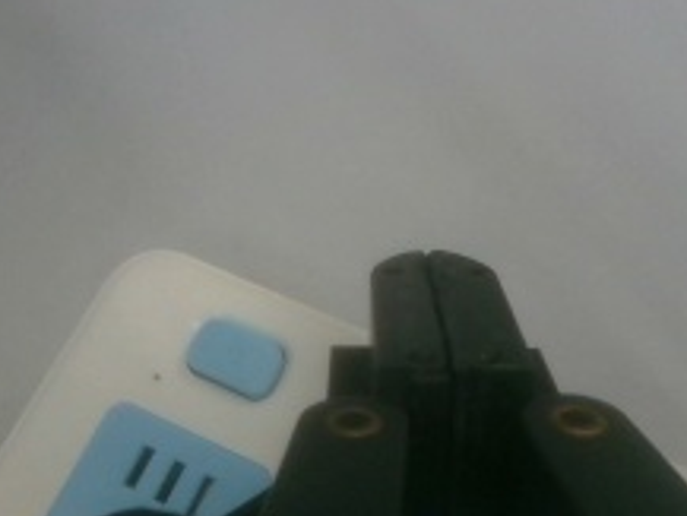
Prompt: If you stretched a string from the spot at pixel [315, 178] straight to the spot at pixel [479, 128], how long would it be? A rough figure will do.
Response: 2 in

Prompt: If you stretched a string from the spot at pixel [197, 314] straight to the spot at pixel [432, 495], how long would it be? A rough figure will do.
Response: 3 in

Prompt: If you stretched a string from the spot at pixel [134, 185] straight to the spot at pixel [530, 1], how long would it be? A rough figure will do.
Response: 5 in

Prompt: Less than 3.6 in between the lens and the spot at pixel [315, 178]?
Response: no

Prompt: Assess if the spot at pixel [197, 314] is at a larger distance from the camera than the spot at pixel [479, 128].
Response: no

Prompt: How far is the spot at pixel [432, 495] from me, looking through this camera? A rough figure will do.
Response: 3 in

